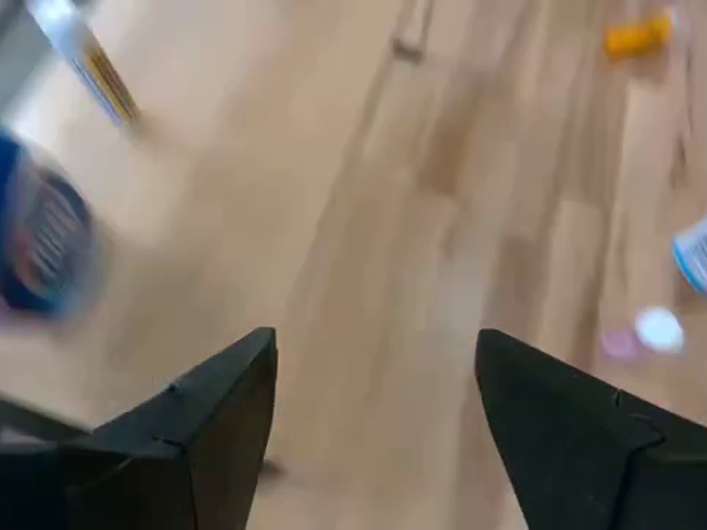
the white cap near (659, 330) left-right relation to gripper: right
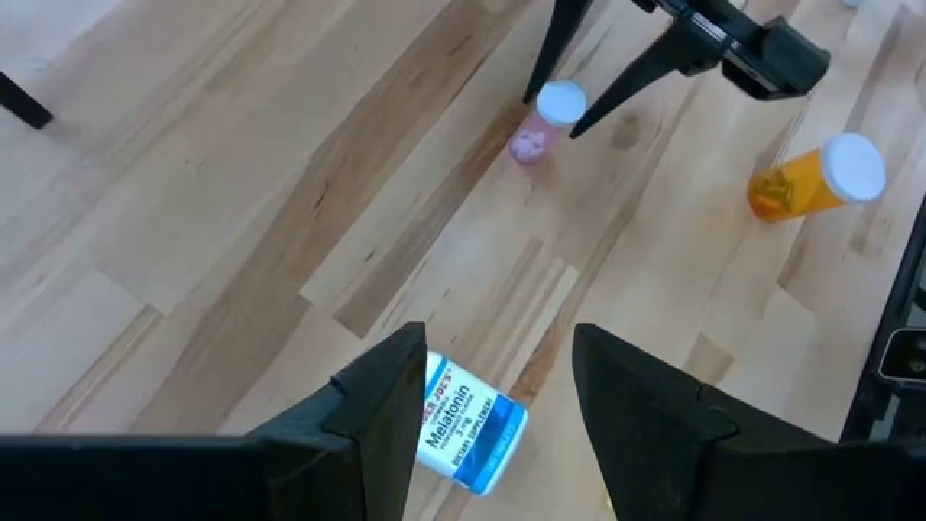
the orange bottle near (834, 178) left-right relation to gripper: right
